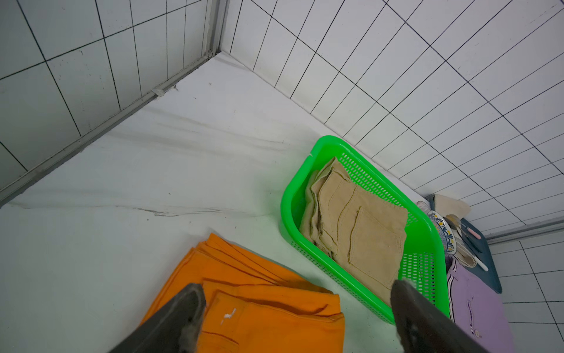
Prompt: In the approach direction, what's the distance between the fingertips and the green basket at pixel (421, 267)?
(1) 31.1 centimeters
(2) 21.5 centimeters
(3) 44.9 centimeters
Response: 2

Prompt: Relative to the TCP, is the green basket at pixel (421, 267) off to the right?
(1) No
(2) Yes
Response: 2

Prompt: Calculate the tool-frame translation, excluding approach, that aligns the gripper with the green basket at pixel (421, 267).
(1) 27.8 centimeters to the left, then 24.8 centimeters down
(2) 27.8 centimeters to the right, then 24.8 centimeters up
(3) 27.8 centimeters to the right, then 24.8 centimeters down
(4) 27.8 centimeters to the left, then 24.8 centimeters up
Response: 3

